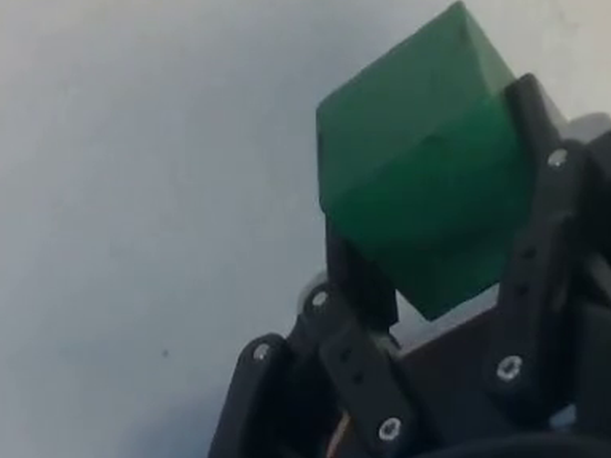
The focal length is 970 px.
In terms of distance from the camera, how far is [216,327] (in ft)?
1.520

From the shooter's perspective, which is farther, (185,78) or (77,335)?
(77,335)

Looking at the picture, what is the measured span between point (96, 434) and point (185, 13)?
0.247 m

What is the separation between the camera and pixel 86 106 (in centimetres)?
39.8

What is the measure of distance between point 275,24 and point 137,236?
120 millimetres

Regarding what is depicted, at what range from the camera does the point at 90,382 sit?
1.613 ft

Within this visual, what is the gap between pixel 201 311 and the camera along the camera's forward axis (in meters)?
0.459

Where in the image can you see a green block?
(421, 161)

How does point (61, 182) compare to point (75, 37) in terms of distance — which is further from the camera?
point (61, 182)

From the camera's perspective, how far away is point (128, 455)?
0.524 metres

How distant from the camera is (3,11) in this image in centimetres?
37.7

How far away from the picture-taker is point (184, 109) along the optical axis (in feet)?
1.298

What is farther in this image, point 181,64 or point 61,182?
point 61,182

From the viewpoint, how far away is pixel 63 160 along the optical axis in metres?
0.414

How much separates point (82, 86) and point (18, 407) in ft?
0.649

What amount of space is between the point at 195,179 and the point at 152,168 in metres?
0.018

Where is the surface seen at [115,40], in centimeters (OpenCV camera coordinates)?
(-7.3, -7.2, 38.1)

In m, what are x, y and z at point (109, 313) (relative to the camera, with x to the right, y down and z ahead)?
(-0.094, 0.040, 0.463)
